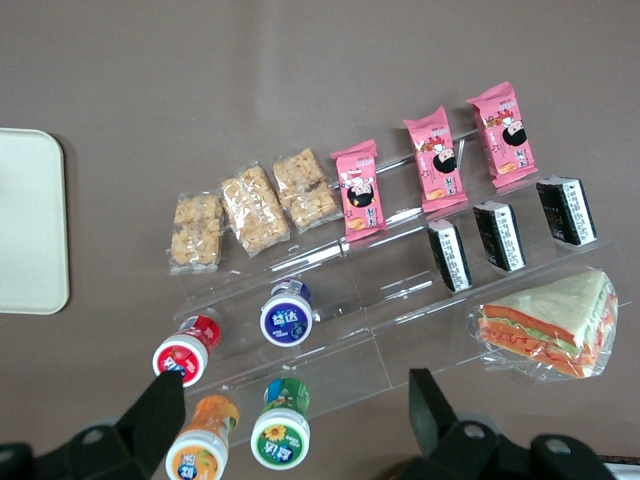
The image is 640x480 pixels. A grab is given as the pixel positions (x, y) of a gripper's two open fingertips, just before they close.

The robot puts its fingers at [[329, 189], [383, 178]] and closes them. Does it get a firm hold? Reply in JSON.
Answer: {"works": true}

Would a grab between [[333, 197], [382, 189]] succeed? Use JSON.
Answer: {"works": true}

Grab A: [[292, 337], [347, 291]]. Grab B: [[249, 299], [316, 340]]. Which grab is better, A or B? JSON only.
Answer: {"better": "B", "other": "finger_hits_object"}

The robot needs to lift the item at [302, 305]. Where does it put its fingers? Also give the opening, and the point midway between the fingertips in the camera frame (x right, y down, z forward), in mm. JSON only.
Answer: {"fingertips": [[255, 305], [321, 320]], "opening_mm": 75, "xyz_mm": [-40, 81, 434]}

